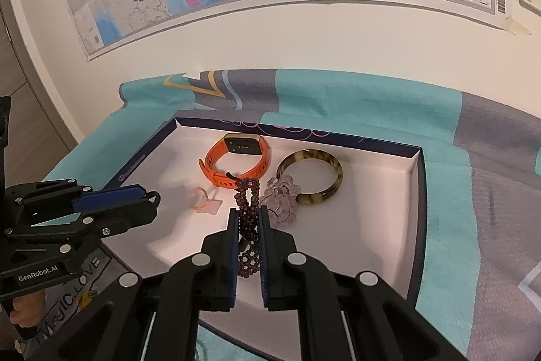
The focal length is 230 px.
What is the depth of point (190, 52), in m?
0.38
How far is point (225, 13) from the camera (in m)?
0.29
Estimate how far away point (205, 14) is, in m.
0.31
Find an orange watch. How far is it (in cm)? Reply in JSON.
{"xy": [233, 142], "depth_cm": 25.2}
